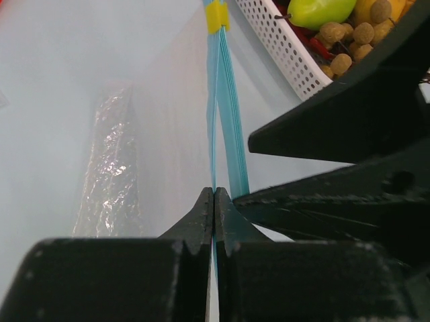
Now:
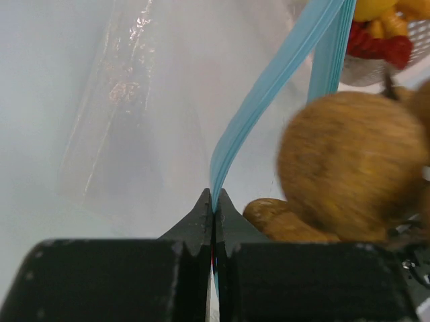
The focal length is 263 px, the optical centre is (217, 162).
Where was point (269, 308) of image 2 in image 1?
on the gripper
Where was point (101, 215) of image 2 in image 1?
[114, 219]
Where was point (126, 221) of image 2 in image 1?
[138, 227]
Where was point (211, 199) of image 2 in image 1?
on the gripper
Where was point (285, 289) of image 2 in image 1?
on the gripper
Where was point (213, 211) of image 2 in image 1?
on the gripper
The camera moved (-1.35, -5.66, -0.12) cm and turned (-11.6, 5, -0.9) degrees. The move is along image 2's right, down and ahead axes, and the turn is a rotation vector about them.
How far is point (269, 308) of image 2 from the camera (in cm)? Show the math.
Match in image 1: it moves with the camera, so can't triangulate
Depth by eye ≈ 2.9 cm
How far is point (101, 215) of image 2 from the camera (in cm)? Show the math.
Match in image 1: (114, 219)
Lens distortion: small
Without the rotation = (114, 219) rotated by (11.6, -5, 0.9) degrees = (89, 164)
Shift in y = 164 − 215 = -51 px
Pixels from centre = 164 − 162 = 2 px
Depth = (focal length × move down − pixels from centre × move ahead) ÷ shift = (263 × (-5.66) − 2 × (-0.12)) ÷ (-51) = (-1488.58 − (-0.24)) ÷ (-51) = -1488.34 ÷ (-51) = 29.2 cm
